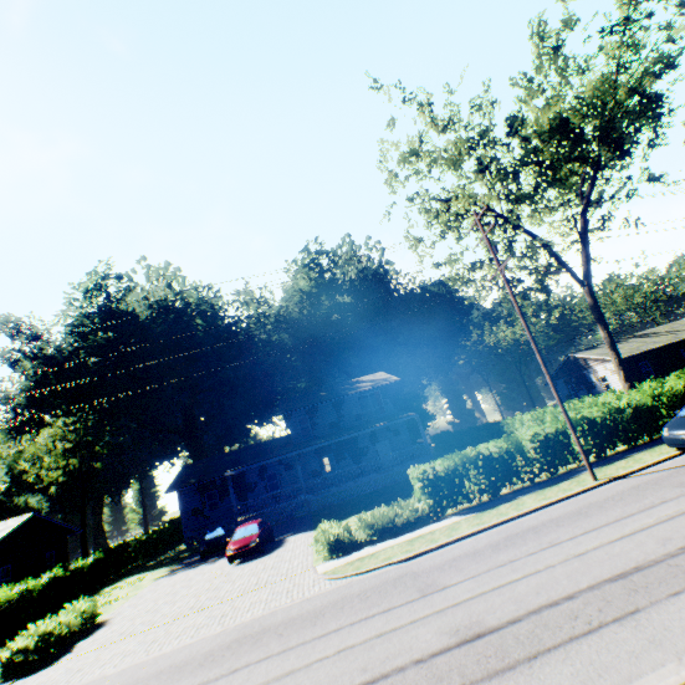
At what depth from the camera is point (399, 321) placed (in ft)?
206

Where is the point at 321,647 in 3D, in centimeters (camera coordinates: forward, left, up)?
(871, 43, -649)

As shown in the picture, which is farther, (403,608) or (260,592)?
(260,592)

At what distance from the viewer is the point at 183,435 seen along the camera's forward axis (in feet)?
182

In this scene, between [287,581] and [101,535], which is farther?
[101,535]

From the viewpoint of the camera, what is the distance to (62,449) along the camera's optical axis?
57019 millimetres

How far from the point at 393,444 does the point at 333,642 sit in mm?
27933

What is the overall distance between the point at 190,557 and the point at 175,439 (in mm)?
30140

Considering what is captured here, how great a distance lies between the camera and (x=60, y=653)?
15670 millimetres

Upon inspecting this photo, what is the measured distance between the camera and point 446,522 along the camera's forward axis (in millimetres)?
15443

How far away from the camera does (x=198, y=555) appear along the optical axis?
31.6 m

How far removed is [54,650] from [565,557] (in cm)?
1793

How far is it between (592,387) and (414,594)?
38.8m

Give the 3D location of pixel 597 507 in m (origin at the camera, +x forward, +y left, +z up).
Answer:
(11.64, -7.59, -4.91)

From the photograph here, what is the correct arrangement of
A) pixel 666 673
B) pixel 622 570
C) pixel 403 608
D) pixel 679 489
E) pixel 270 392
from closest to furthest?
pixel 666 673 < pixel 622 570 < pixel 403 608 < pixel 679 489 < pixel 270 392

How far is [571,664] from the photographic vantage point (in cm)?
556

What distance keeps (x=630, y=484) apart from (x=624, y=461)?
3.36m

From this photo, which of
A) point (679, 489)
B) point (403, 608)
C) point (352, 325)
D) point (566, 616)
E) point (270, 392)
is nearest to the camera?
point (566, 616)

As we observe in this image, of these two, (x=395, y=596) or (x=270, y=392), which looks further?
(x=270, y=392)

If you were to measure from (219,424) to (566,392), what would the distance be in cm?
4163

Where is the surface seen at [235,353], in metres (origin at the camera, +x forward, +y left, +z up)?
(44.63, 11.73, -1.20)

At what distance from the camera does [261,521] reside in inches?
990

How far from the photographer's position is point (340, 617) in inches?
393
